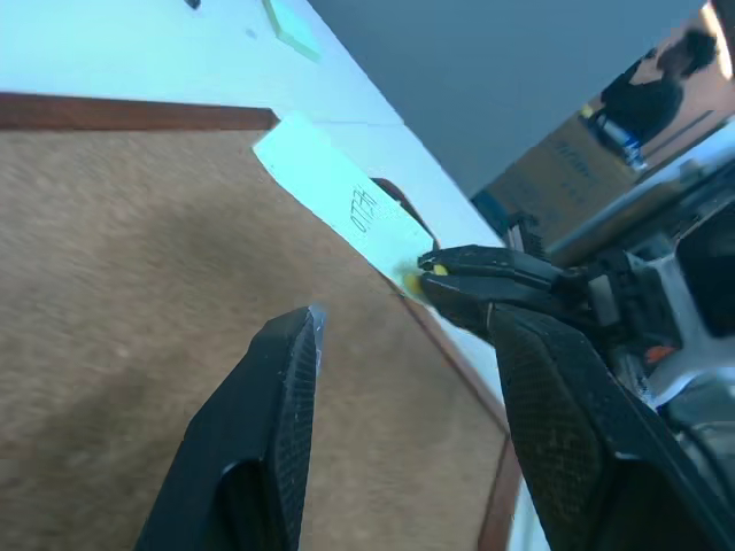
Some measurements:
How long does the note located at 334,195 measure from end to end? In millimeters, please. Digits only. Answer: 69
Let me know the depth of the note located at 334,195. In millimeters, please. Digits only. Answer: 163
